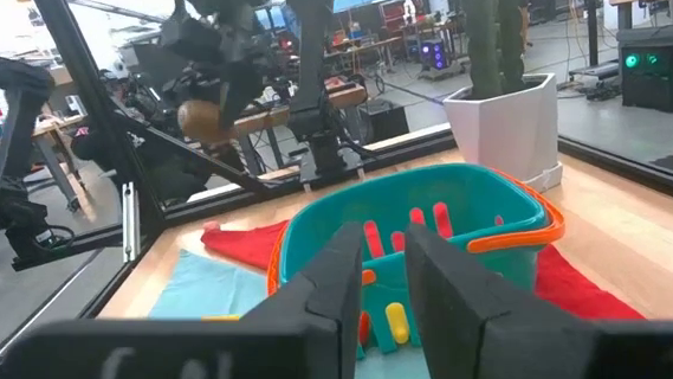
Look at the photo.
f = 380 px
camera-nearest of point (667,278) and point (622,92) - Point (667,278).
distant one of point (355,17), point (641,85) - Point (355,17).
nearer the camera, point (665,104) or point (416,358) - Point (416,358).
